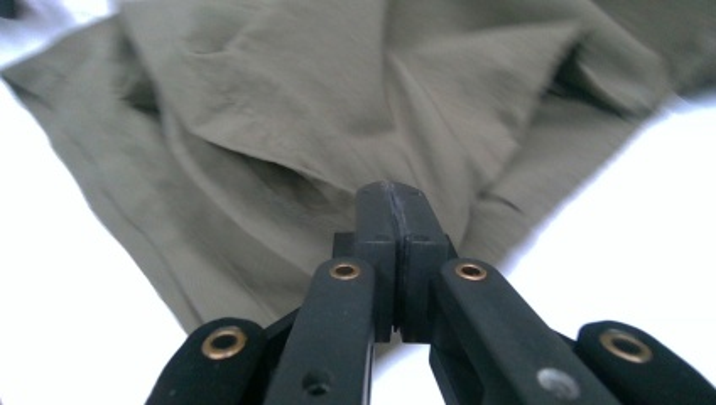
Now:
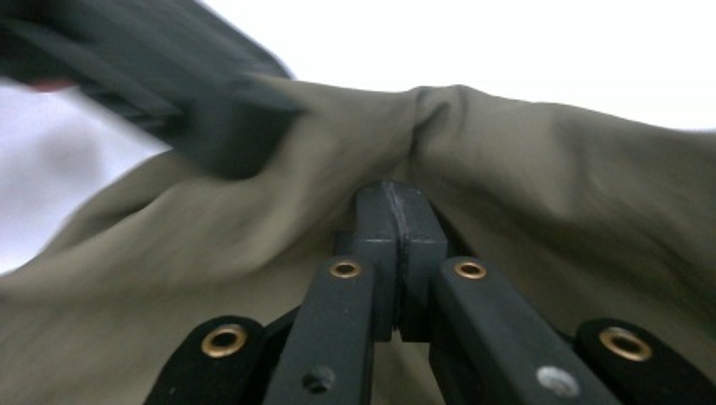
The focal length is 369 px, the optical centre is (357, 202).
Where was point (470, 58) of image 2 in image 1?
out of view
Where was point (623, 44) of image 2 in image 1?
out of view
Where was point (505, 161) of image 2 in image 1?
out of view
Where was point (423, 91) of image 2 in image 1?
out of view
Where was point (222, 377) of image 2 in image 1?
on the gripper
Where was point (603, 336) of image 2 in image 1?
on the gripper
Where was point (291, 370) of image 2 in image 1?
on the gripper
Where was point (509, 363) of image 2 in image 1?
on the gripper
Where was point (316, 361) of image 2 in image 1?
on the gripper
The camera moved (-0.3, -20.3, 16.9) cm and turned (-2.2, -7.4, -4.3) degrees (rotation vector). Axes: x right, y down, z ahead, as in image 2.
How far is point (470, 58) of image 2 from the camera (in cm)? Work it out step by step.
In image 1: out of view, so can't triangulate
Estimated depth ≈ 15.5 cm
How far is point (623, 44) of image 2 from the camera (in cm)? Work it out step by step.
In image 1: out of view, so can't triangulate
Estimated depth ≈ 14.8 cm
